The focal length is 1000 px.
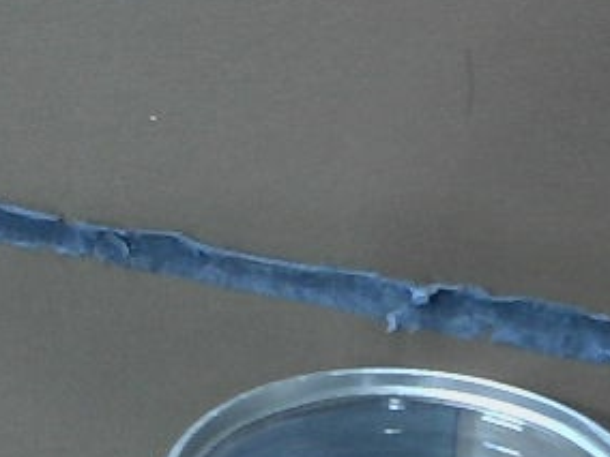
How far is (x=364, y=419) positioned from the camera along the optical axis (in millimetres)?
185

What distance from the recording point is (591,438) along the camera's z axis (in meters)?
0.176

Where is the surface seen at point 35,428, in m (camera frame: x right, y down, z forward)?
(-0.055, 0.041, 0.215)

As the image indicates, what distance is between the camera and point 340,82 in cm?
17.9

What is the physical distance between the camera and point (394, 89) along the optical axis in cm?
17.6

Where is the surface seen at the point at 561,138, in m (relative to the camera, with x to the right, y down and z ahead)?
(0.045, -0.016, 0.170)

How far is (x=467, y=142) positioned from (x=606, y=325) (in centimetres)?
4.1

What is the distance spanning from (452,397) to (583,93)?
6.0cm

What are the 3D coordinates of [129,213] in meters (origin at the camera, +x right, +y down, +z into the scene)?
(-0.034, -0.003, 0.197)

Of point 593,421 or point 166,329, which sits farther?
point 166,329

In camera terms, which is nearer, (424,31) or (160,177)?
(424,31)

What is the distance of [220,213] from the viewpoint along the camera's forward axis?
192 mm

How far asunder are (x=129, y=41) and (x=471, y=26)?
6.4cm

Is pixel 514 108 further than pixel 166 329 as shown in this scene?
No

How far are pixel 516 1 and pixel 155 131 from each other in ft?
0.235

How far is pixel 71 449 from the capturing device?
214 mm

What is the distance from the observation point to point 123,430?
209 millimetres

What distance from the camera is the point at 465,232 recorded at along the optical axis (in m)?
0.179

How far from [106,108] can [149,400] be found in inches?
2.32

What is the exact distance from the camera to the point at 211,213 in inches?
7.56

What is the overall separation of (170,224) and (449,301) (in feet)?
0.182
